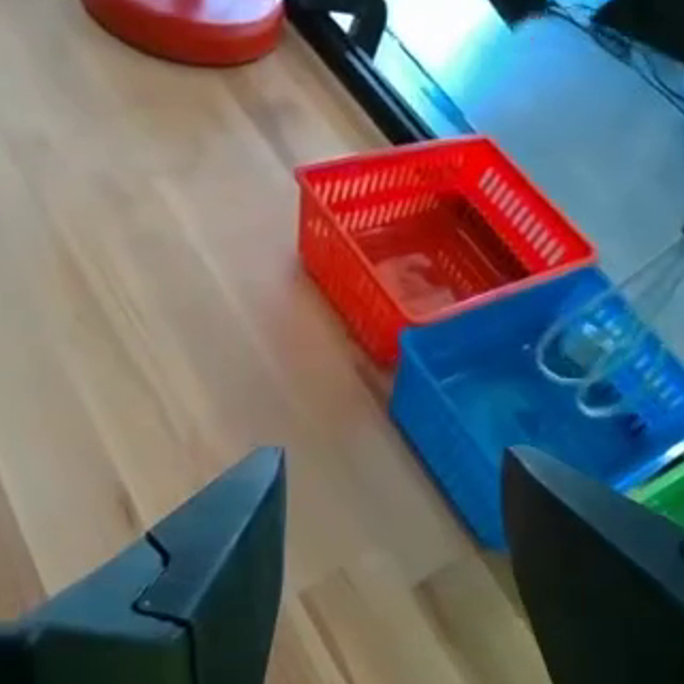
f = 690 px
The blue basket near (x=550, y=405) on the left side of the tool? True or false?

False.

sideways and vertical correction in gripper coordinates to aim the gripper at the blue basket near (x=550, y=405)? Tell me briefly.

Move 111 millimeters to the right and 112 millimeters down.

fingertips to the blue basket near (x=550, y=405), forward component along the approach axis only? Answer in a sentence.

The blue basket near (x=550, y=405) lies ahead of the gripper tips, along the gripper axis, by 270 millimeters.

